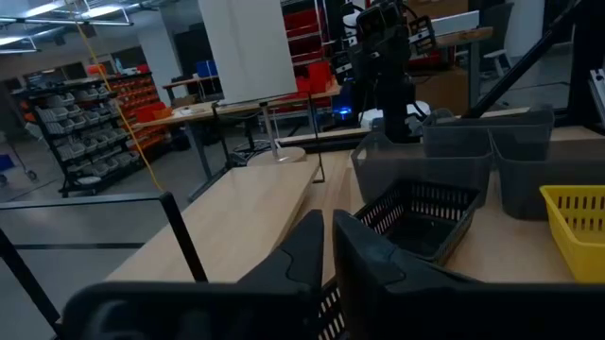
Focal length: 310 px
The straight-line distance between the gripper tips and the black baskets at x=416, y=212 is 14.7 inches.
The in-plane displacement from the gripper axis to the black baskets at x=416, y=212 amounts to 6.0 inches to the right and 6.0 inches down.
